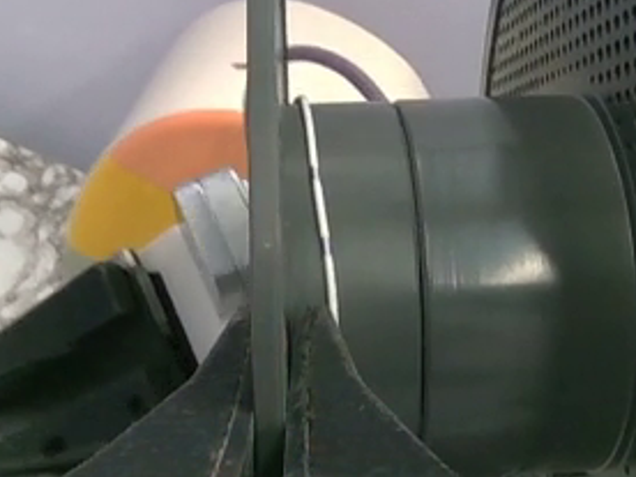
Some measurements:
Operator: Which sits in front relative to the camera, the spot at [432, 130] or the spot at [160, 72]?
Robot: the spot at [432, 130]
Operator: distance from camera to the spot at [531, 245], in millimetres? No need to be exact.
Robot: approximately 166 mm
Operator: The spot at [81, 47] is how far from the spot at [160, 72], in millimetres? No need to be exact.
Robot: approximately 167 mm
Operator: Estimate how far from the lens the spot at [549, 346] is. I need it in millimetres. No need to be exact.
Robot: approximately 163 mm
